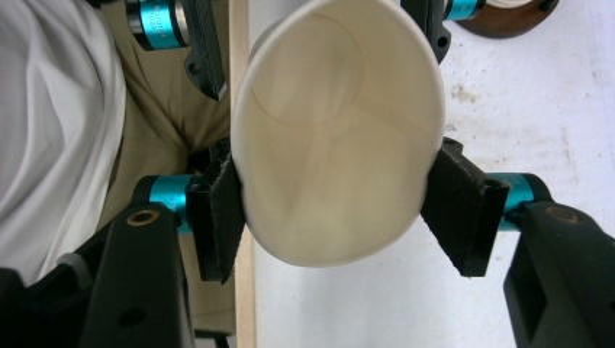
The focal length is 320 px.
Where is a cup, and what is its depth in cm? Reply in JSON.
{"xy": [337, 137], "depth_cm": 12.8}
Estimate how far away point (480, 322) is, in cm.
24.3
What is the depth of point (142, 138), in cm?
33.8
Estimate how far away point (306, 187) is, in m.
0.114
